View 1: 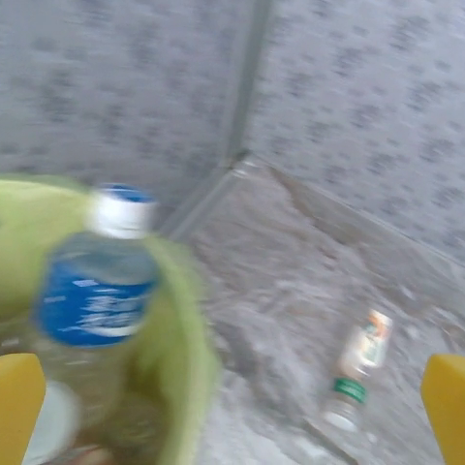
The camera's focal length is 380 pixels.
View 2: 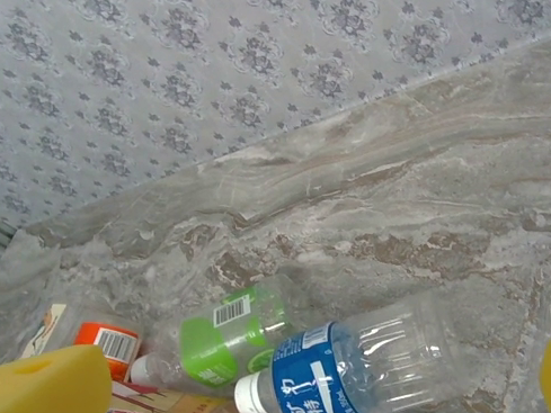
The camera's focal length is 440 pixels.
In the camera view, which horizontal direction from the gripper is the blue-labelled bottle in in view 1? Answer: left
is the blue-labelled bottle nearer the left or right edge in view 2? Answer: right
